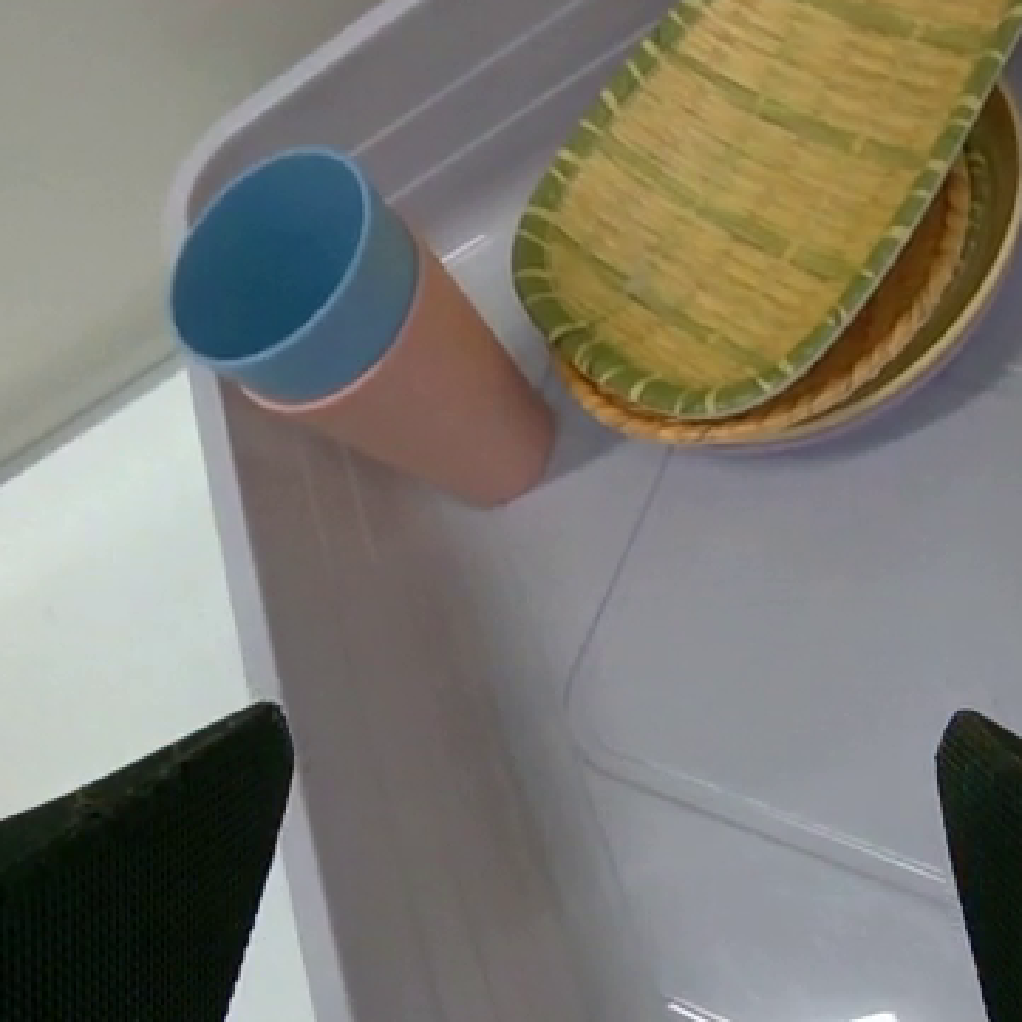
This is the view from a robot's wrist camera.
**In the real world, how long is the coral cup at [454, 409], in centimeters? Just the number.**
16.3

**Depth estimate for the blue cup at [293, 270], please. [centimeters] Just the number.**
41.9

**So how far away from us is the squarish yellow woven plate at [785, 157] in this picture, in centimeters? Just the number.**
44.3

**For my lab report, what is the width of the coral cup at [454, 409], in centimeters? Just the number.**
8.0

